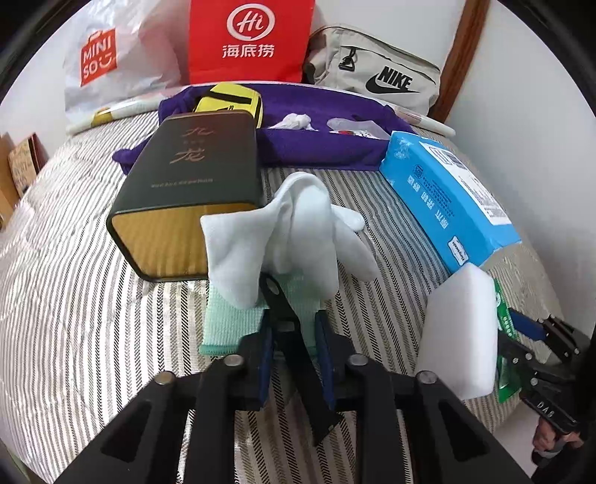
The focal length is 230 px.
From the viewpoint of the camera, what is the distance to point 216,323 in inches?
4.39

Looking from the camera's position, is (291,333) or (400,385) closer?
(400,385)

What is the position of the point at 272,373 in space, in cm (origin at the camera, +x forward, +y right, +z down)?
(11.3, -1.2, 6.3)

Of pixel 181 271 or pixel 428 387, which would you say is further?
pixel 181 271

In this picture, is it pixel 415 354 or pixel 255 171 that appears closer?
pixel 255 171

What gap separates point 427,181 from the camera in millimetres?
174

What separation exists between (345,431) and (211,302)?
10.5cm

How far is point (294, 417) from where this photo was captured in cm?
10.0

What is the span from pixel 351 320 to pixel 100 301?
0.554 feet

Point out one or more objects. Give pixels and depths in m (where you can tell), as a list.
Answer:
- white sponge block (462, 328): 0.097 m
- red bag (250, 41)
- striped bed (75, 298)
- black watch strap (317, 402): 0.092 m
- purple cloth (317, 145): 0.200 m
- dark tin box (194, 168): 0.100 m

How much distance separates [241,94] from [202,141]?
0.528 feet

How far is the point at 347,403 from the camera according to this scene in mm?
65

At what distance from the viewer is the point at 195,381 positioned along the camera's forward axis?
71 millimetres

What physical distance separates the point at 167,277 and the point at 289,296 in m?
0.08

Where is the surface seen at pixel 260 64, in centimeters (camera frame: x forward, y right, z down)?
(31.9, -6.4, -36.7)

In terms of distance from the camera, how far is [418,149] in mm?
178

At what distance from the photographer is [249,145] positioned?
4.75 inches

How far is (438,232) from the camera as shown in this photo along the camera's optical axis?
175 millimetres
